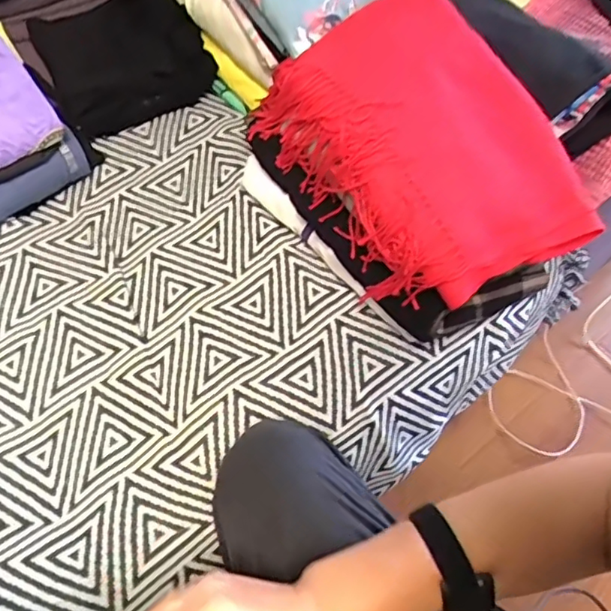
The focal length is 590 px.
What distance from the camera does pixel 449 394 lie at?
711mm

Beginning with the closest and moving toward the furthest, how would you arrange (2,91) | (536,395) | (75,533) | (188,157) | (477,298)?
(75,533) → (477,298) → (2,91) → (188,157) → (536,395)

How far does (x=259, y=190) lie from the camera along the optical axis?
75.3 centimetres

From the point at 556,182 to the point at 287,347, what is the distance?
32.7 cm

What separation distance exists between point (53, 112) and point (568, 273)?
0.675m

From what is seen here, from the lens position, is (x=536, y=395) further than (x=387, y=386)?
Yes

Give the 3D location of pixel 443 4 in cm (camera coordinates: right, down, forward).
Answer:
(15.1, -32.8, 64.8)

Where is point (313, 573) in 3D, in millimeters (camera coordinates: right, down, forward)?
(6, 195, 429)

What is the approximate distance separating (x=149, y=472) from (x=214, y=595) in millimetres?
239

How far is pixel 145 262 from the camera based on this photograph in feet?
2.444

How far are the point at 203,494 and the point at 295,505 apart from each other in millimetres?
145

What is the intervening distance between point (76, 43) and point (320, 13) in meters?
0.357

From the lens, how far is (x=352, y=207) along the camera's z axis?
2.060ft

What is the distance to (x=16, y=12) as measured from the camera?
0.811 meters

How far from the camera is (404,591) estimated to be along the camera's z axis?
394mm

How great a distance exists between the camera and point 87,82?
0.784 metres

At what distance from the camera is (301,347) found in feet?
2.198

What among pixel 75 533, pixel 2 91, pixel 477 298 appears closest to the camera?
pixel 75 533

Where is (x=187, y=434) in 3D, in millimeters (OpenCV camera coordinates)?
(-124, 136, 615)

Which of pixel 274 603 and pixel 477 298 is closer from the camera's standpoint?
pixel 274 603

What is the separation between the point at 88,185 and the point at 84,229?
0.068 m

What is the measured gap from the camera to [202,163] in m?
0.822

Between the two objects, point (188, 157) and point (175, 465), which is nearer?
point (175, 465)
